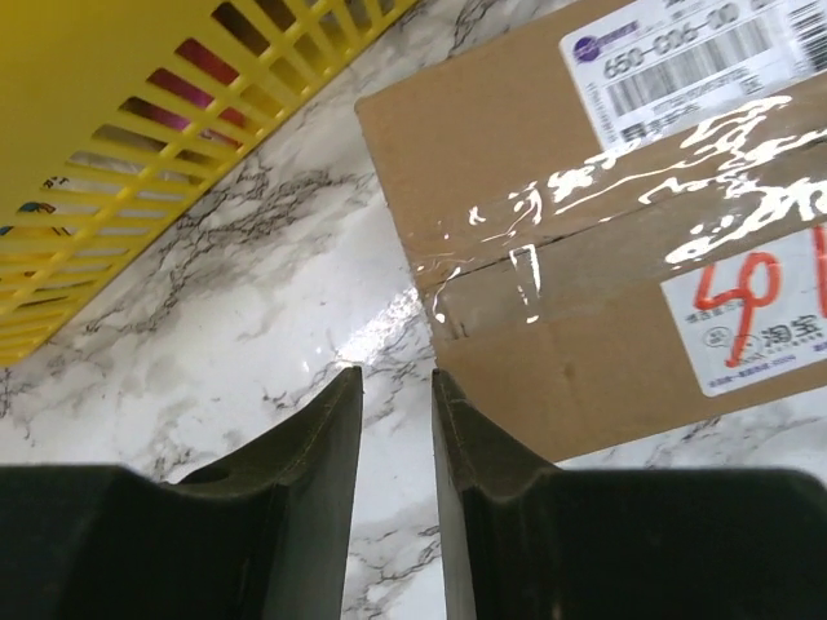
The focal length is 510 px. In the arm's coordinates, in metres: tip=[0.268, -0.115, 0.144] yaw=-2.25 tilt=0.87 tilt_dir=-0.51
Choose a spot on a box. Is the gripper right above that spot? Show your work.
Box: pixel (540, 265)
Going straight down, the gripper lands at: (414, 368)
Gap right in the image ≈ 0.043 m
Gap up in the image ≈ 0.035 m
Image right, in the arm's axes = (cos(yaw), sin(yaw)) = (cos(-2.25), sin(-2.25)) = (-0.628, -0.778)
Image up, in the arm's axes = (-sin(yaw), cos(yaw)) = (0.778, -0.628)
Move = gap right · image right + gap up · image up = 0.043 · (-0.628, -0.778) + 0.035 · (0.778, -0.628) = (0.000, -0.055) m
New position = tip + move = (0.268, -0.115) + (0.000, -0.055) = (0.268, -0.170) m
Distance to move = √(0.000² + (-0.055)²) = 0.055 m
Lined up (within 0.02 m)? 0.055 ≥ 0.02, so no
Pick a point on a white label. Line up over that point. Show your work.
White label: pixel (751, 310)
Going straight down, the gripper lands at: (414, 368)
Gap right in the image ≈ 0.107 m
Gap up in the image ≈ 0.019 m
Image right, in the arm's axes = (cos(yaw), sin(yaw)) = (cos(-2.25), sin(-2.25)) = (-0.628, -0.778)
Image up, in the arm's axes = (-sin(yaw), cos(yaw)) = (0.778, -0.628)
Move = gap right · image right + gap up · image up = 0.107 · (-0.628, -0.778) + 0.019 · (0.778, -0.628) = (-0.052, -0.095) m
New position = tip + move = (0.268, -0.115) + (-0.052, -0.095) = (0.216, -0.210) m
Distance to move = √((-0.052)² + (-0.095)²) = 0.108 m
Already lined up (within 0.02 m)? 0.108 ≥ 0.02, so no
